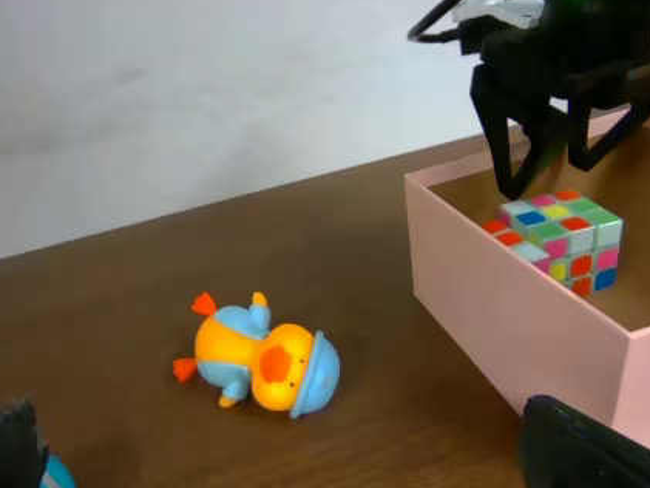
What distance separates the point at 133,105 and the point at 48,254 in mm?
203

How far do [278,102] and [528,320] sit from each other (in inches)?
16.38

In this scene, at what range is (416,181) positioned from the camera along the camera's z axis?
1.104 feet

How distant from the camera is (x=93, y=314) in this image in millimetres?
443

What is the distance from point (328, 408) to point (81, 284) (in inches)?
12.32

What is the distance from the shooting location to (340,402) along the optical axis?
316 millimetres

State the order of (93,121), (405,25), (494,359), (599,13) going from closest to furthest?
(599,13), (494,359), (93,121), (405,25)

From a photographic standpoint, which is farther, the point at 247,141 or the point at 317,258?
the point at 247,141

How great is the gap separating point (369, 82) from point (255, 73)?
0.448ft

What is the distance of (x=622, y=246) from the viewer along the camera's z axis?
0.403 meters

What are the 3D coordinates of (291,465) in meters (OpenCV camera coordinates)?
(-0.020, 0.125, 0.281)

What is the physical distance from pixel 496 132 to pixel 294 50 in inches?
12.40

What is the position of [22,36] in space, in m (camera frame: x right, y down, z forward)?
(-0.307, -0.211, 0.483)

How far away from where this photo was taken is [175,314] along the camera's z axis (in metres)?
0.424

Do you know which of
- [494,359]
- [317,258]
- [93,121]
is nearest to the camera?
[494,359]

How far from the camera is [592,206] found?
35.5 centimetres

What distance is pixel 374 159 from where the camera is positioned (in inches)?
25.46

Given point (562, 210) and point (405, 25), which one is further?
point (405, 25)

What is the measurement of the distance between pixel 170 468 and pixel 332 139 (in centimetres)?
43.3

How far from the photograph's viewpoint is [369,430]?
0.969 ft

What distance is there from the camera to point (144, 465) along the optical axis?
11.56 inches

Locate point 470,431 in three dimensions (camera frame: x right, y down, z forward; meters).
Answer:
(0.081, 0.105, 0.286)

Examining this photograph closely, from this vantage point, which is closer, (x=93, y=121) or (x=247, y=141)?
(x=93, y=121)
